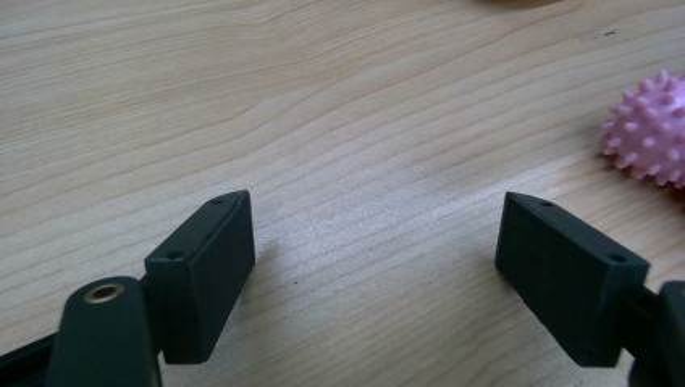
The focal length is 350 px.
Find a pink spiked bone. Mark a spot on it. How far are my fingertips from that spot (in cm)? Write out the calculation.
Where the fingertips would meet: at (372, 216), depth ≈ 11.4 cm
Pink spiked bone: at (645, 126), depth ≈ 10.2 cm
Ahead = object depth - fingertip depth = 10.2 - 11.4 = -1.2 cm
Right of the fingertips ≈ 7.9 cm
Down from the fingertips ≈ -2.7 cm
Straight-line distance = √(ahead² + right² + down²) = √((-1.2)² + 7.9² + (-2.7)²) = 8.4 cm
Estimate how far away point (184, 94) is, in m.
0.142
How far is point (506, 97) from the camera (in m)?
0.137
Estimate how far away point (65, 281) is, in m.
0.107
